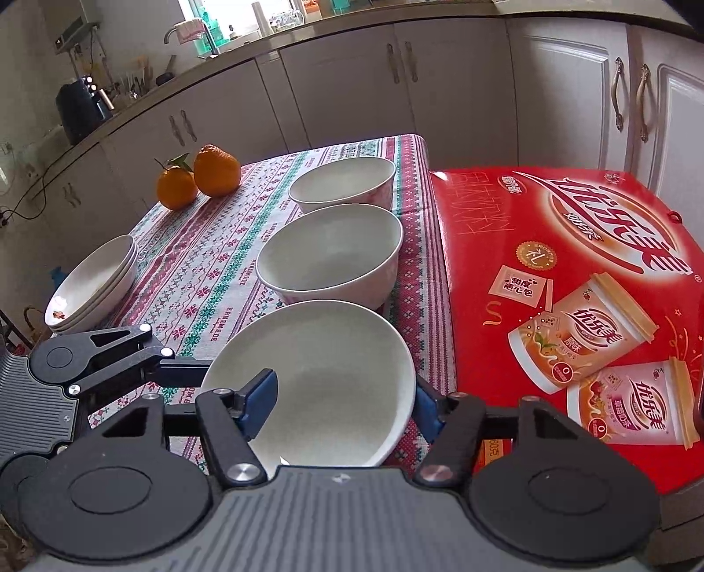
Is pixel [571, 324] further back in the scene than pixel [128, 95]?
No

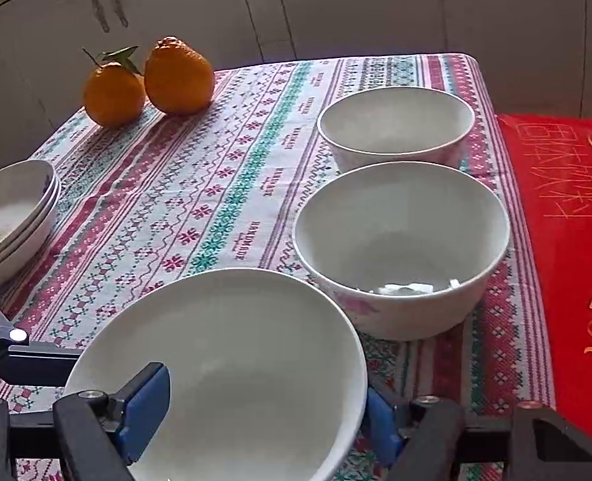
Is pixel [36, 322] further back in the scene than pixel [354, 337]?
Yes

